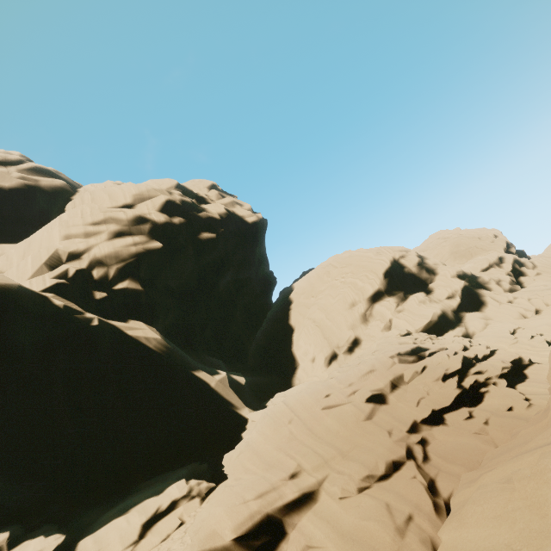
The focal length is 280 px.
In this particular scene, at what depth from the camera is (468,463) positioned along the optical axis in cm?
1008

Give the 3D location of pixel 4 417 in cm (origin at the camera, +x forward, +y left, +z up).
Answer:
(1337, 1314, -691)

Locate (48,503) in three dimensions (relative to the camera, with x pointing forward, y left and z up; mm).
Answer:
(11680, 9617, -9654)

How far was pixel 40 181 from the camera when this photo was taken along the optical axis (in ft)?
113

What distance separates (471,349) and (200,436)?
53.4ft

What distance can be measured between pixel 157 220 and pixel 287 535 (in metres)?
25.9

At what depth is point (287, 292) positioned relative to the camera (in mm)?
30844

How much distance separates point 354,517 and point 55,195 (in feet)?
143

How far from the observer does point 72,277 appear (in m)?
19.2

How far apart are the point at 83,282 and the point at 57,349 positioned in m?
5.87

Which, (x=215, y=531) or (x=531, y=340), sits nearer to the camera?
(x=215, y=531)

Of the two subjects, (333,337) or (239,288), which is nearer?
(333,337)

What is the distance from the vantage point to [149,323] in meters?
20.1

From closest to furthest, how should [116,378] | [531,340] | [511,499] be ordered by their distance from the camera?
1. [511,499]
2. [116,378]
3. [531,340]

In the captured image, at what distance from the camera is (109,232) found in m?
23.4

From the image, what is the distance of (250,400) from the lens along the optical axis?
62.1 feet

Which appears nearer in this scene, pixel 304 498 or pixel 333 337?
pixel 304 498

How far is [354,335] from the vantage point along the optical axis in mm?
21719

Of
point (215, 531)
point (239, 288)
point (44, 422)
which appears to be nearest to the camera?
point (215, 531)

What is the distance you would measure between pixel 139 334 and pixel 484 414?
61.8 ft

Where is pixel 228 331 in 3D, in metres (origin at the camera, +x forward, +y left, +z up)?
(27.94, 4.76, -5.63)

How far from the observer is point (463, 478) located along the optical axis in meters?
6.80

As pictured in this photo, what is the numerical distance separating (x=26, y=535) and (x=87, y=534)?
2.13 meters
